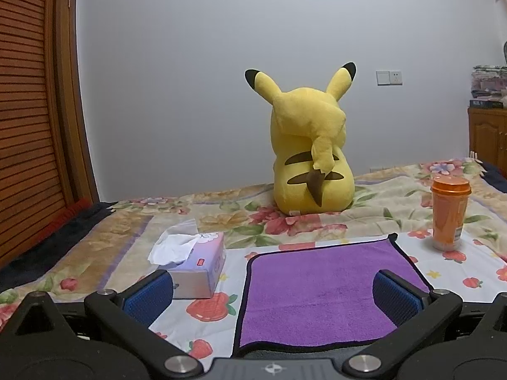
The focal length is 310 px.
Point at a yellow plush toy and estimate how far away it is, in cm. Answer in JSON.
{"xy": [308, 133], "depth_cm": 80.0}
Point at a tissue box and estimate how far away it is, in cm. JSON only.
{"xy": [196, 276], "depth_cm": 47.0}
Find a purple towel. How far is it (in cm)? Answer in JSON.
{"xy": [308, 297], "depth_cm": 45.8}
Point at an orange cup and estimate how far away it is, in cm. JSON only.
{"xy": [452, 191], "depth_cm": 50.1}
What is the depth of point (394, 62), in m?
1.697
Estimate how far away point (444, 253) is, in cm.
53.2
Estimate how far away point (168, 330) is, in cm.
40.0
